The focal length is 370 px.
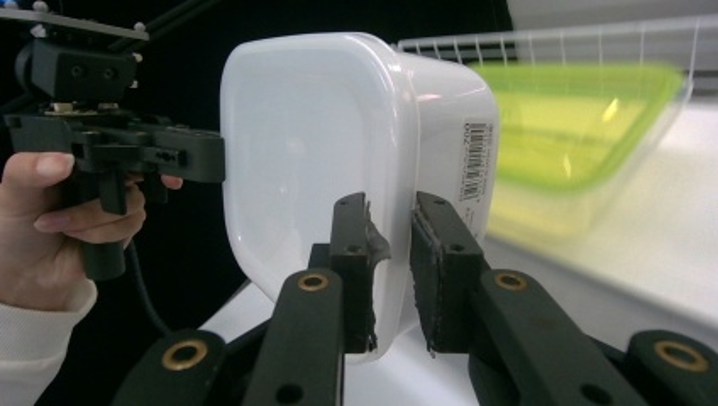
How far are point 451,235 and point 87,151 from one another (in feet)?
0.60

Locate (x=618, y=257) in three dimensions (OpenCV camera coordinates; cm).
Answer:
(13.3, 2.8, 18.7)

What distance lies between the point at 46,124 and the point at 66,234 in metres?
0.07

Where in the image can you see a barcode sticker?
(474, 158)

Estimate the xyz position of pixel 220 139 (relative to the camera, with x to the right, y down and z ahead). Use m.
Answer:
(-0.072, -0.033, 0.191)

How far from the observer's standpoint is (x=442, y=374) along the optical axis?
0.38 meters

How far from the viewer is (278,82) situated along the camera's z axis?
148mm

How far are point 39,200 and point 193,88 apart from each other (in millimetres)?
945

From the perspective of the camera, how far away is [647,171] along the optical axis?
0.713 feet

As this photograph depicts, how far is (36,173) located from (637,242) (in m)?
0.31

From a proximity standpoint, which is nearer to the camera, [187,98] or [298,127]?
[298,127]

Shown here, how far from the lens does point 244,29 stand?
3.492 feet

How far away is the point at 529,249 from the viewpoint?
0.21m

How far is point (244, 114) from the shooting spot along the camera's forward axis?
0.577 ft

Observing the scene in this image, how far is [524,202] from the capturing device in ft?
0.79

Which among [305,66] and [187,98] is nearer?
[305,66]

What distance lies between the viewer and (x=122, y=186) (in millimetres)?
197

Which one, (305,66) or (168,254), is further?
(168,254)
